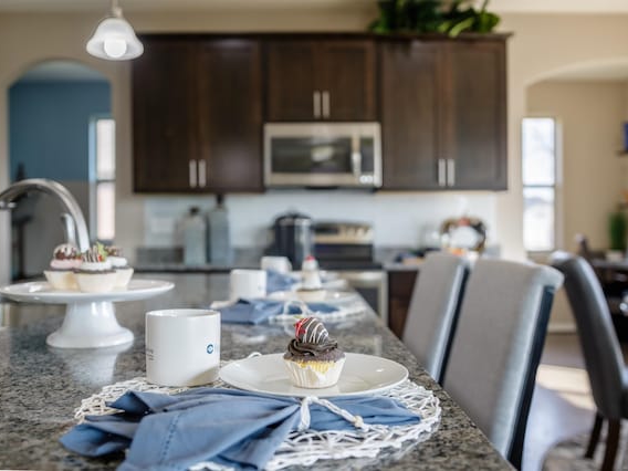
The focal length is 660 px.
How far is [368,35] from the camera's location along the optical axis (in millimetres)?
4244

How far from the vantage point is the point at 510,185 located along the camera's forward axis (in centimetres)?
467

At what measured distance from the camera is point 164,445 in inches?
22.6

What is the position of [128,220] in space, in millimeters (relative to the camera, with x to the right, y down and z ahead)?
(-1290, -104, 4611)

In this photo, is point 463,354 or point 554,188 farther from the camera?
point 554,188

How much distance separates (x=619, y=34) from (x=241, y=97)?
9.00 feet

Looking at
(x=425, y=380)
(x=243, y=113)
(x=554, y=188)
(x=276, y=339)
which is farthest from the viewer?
(x=554, y=188)

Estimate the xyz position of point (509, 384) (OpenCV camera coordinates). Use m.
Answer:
(0.34, 0.26, 1.17)

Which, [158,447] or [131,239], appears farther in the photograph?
[131,239]

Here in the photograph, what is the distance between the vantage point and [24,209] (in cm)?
631

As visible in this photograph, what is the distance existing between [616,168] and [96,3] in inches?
209

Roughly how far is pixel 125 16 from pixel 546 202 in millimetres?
4614

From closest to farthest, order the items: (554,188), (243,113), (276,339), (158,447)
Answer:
(158,447) < (276,339) < (243,113) < (554,188)

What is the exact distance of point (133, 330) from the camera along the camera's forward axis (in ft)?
4.47

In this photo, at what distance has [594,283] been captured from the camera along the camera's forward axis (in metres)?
2.50

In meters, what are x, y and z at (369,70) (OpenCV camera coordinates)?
(0.36, -1.06, 4.26)

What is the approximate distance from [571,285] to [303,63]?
237cm

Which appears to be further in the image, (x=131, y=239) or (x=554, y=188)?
(x=554, y=188)

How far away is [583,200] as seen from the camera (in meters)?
6.95

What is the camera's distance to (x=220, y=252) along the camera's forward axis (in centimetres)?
439

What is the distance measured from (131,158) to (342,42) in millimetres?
1647

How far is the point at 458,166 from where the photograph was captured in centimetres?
429

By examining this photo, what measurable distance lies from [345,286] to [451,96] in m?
2.49
